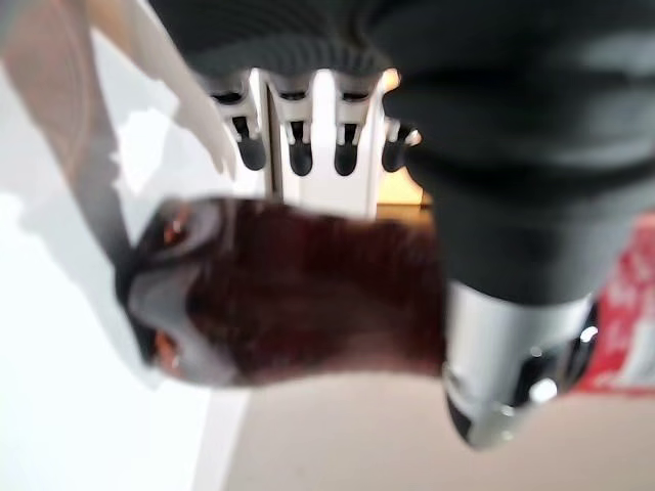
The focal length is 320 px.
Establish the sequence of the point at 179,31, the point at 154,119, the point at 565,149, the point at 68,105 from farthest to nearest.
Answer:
the point at 154,119
the point at 68,105
the point at 179,31
the point at 565,149

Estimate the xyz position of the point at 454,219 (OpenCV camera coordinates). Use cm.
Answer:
(2.6, -1.0, 6.9)

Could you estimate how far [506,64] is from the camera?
0.163ft

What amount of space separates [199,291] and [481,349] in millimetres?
106

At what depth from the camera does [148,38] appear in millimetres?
140

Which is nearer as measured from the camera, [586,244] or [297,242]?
[586,244]

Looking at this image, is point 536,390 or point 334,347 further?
point 334,347

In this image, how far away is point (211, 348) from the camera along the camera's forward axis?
0.432 ft

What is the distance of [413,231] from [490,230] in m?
0.064

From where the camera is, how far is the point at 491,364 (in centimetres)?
8.7

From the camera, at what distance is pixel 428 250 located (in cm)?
12.5

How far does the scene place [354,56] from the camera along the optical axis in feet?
0.246

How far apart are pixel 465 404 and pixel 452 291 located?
0.140ft

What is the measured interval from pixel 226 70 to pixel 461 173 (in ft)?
0.225

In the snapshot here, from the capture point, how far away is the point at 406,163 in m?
0.075

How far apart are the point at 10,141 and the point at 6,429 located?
0.284 feet

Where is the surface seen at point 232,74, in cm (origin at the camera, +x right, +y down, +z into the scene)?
(-3.1, -5.8, 9.8)

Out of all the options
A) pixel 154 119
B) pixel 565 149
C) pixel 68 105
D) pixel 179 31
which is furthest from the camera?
pixel 154 119

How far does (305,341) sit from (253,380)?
2.9cm

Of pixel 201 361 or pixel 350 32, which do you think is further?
pixel 201 361

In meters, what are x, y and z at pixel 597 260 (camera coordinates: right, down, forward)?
(0.052, -0.001, 0.064)

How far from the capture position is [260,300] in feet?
0.431

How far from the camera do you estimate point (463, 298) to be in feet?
0.265
